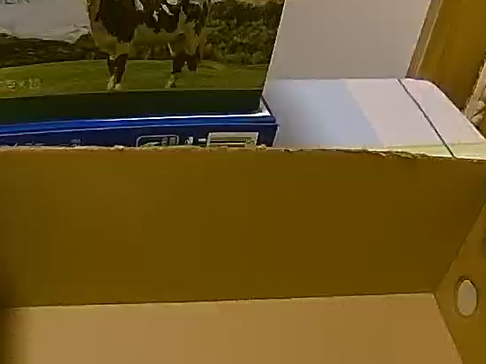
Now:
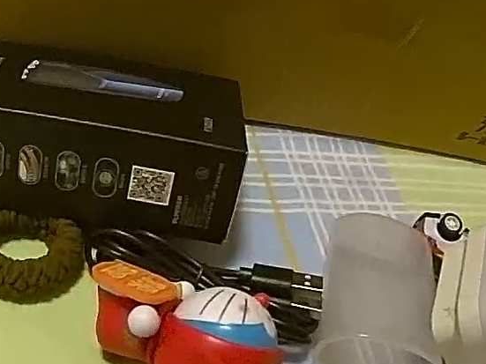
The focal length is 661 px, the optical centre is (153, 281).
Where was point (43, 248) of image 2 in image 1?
out of view
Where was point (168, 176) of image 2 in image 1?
out of view
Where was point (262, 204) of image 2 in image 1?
out of view
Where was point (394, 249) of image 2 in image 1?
out of view
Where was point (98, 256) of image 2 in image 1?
out of view
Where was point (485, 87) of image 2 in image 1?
out of view
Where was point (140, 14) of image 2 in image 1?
out of view
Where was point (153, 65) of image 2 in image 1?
out of view
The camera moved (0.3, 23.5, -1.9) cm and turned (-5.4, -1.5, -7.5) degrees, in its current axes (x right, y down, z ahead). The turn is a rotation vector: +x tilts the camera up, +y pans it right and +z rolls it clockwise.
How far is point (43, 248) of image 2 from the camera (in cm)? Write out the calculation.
In image 1: out of view, so can't triangulate
Depth by eye ≈ 27.4 cm
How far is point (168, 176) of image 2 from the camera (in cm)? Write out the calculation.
In image 1: out of view, so can't triangulate
Depth by eye ≈ 25.2 cm
